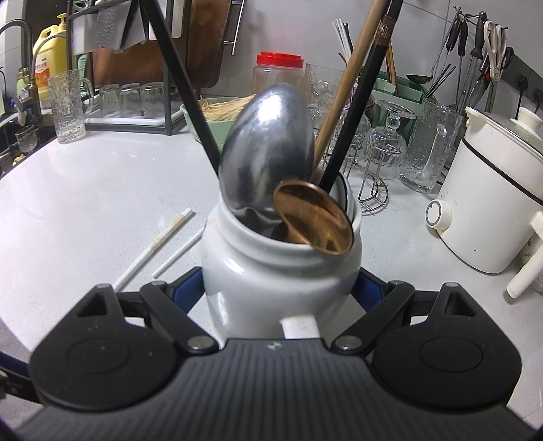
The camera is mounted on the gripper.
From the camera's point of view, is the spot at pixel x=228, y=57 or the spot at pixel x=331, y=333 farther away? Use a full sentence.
Of the two, the spot at pixel x=331, y=333 and the spot at pixel x=228, y=57, the farther is the spot at pixel x=228, y=57.

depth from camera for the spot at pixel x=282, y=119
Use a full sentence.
Measured from the camera, the spot at pixel x=282, y=119 is 77 millimeters away.

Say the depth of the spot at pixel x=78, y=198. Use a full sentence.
The distance between the camera and the spot at pixel x=78, y=198 comes out to 268 millimeters.

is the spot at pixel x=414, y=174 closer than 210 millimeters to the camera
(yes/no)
no

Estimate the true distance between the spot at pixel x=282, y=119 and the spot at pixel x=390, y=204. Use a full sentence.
The straight-line distance between the spot at pixel x=282, y=119 and the spot at pixel x=390, y=204 is 317 millimeters.

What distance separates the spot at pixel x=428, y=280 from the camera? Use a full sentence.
The distance from the camera to the spot at pixel x=428, y=280 is 235 millimeters.

